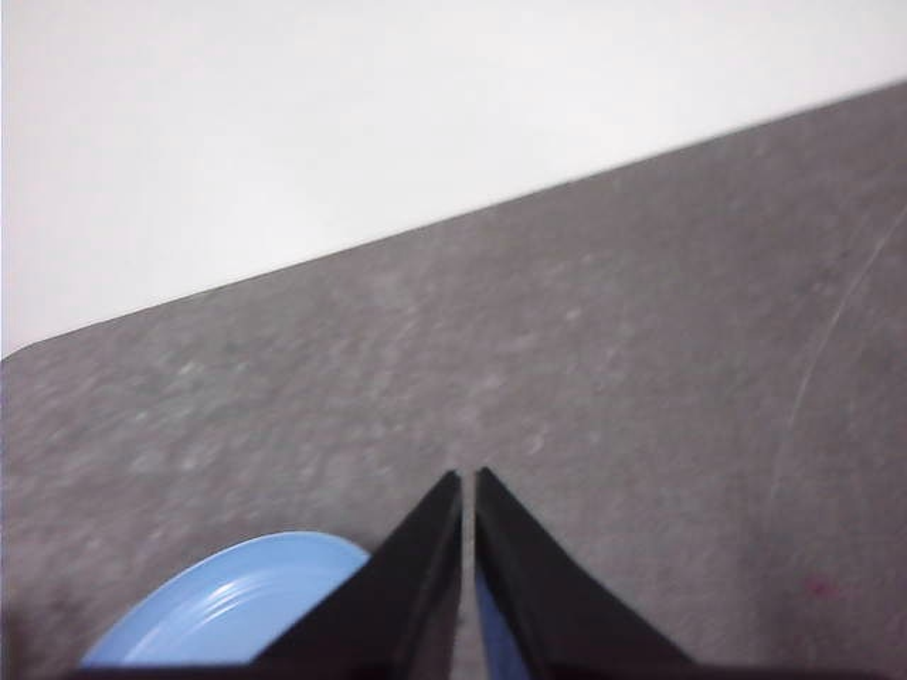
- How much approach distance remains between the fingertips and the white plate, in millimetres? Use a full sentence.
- There isn't a white plate in this view.
